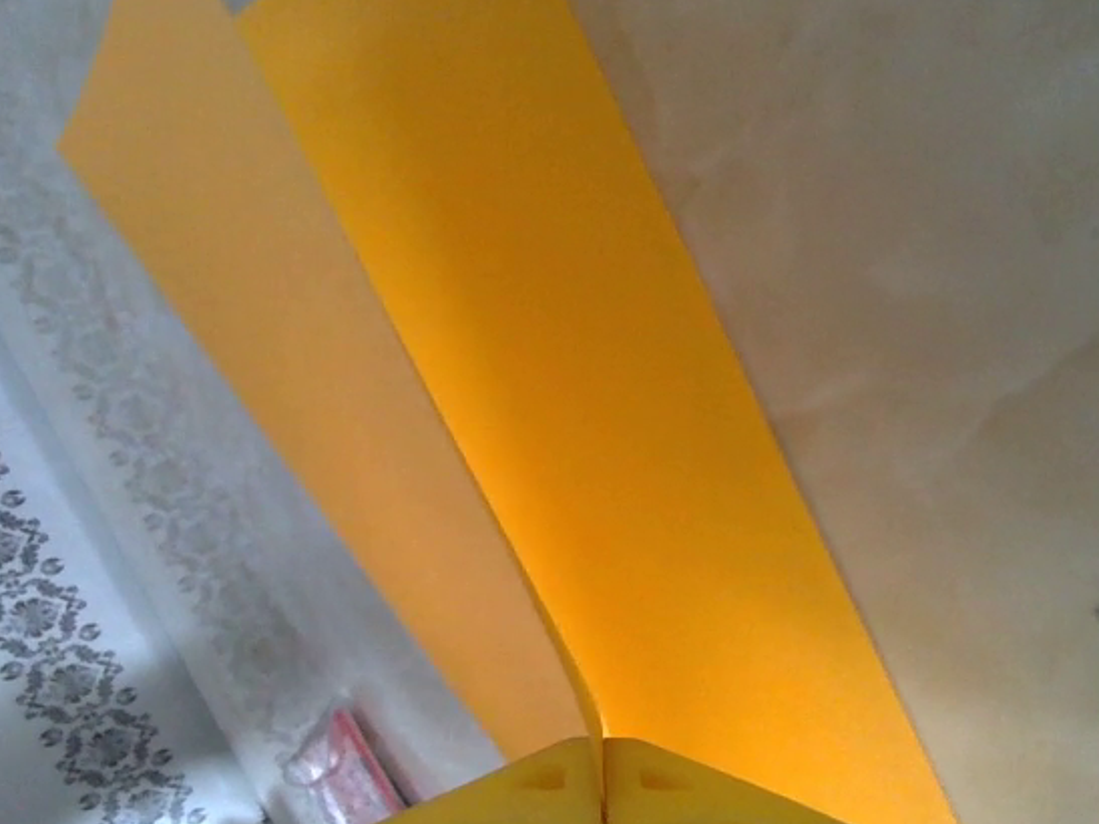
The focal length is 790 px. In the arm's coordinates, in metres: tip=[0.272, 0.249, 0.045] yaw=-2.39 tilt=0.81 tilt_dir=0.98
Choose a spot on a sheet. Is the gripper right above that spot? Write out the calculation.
Sheet: pixel (555, 392)
Spot straight below the gripper: (767, 634)
Error right in the image ~ -0.040 m
Error up in the image ~ 0.024 m
Image right, in the arm's axes = (cos(yaw), sin(yaw)) = (cos(-2.39), sin(-2.39)) = (-0.731, -0.683)
Image up, in the arm's axes = (-sin(yaw), cos(yaw)) = (0.683, -0.731)
Move = error right * image right + error up * image up = -0.040 * (-0.731, -0.683) + 0.024 * (0.683, -0.731) = (0.046, 0.010) m
Target = tip + move = (0.272, 0.249) + (0.046, 0.010) = (0.318, 0.259) m
Length of the move = sqrt(0.046**2 + 0.010**2) = 0.047 m
Lined up (within 0.02 m)? 0.047 >= 0.02, so no
